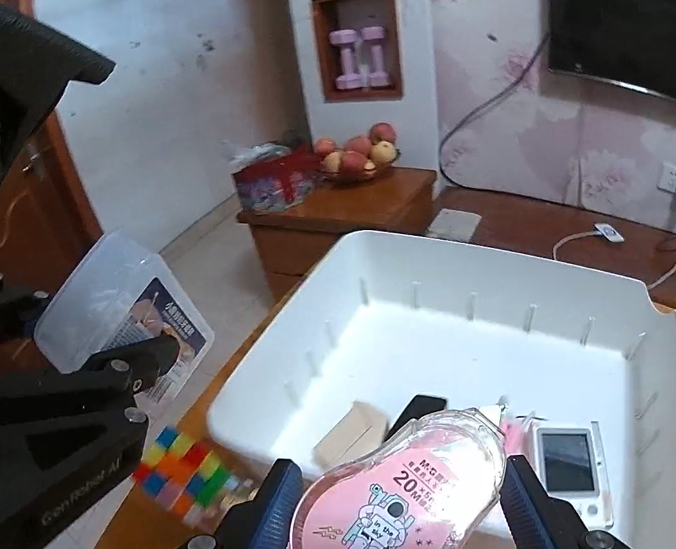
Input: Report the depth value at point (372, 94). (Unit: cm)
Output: 118.2 centimeters, roughly.
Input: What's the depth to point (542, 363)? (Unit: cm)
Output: Estimated at 32.1 centimeters.
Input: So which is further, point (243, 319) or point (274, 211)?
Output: Point (243, 319), I'd say.
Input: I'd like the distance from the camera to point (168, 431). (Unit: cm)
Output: Close to 27.4 centimeters.
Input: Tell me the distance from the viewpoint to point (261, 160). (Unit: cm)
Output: I'd say 105.2 centimeters.
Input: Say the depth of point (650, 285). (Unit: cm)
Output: Roughly 77.8 centimeters.
